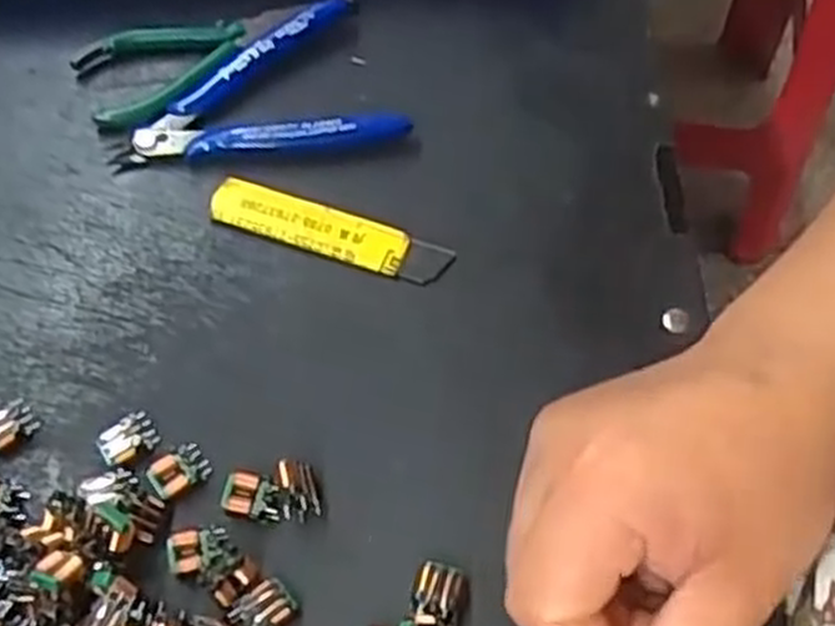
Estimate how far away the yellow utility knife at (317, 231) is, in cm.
37.8
